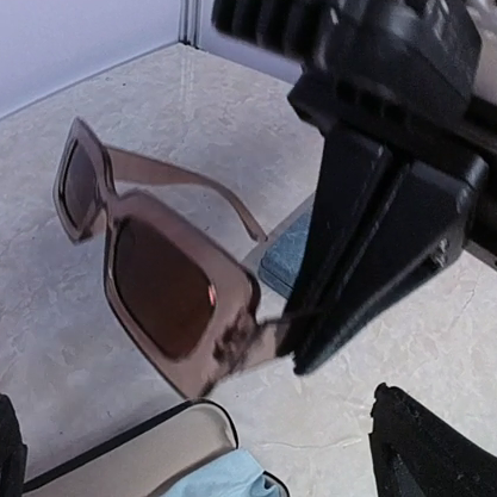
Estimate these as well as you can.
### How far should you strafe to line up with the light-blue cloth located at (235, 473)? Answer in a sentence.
Taken left-right from the claw, the light-blue cloth located at (235, 473) is located 1 inch to the right.

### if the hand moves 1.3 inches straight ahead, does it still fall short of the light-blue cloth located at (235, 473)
yes

